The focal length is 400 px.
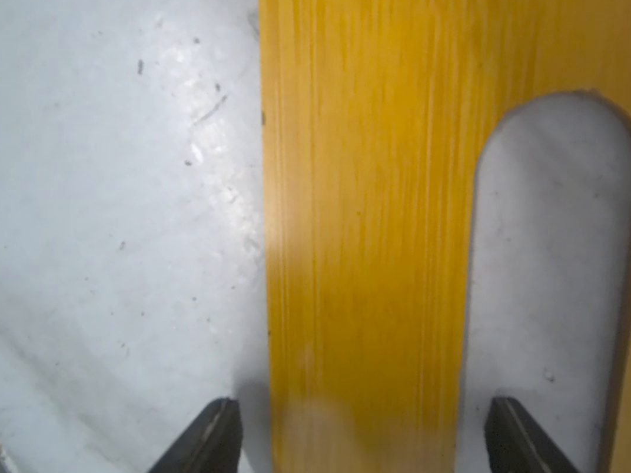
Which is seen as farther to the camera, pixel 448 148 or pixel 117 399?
pixel 117 399

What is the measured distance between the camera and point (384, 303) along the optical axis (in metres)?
0.092

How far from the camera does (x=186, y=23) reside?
0.085 m

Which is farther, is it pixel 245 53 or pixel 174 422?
pixel 174 422

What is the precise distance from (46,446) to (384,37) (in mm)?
130

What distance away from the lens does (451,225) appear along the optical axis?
8.4cm

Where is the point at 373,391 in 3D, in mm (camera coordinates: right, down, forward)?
(14, 34, 98)

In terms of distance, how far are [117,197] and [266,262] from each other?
37 millimetres

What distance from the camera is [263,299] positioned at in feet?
0.321

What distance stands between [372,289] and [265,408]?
4.0 cm

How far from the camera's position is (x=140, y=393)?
0.363 ft

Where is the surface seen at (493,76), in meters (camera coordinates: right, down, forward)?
(0.037, -0.031, 0.075)

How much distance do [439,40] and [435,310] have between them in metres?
0.055

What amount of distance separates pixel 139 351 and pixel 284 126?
0.064 m

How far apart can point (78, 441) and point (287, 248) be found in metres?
0.077

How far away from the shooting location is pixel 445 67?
0.250 feet

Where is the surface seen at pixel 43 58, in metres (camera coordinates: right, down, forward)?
(-0.059, -0.037, 0.092)

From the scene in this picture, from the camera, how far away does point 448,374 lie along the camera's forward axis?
0.093 m

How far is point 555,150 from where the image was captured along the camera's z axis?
0.252ft

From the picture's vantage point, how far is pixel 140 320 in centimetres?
10.5
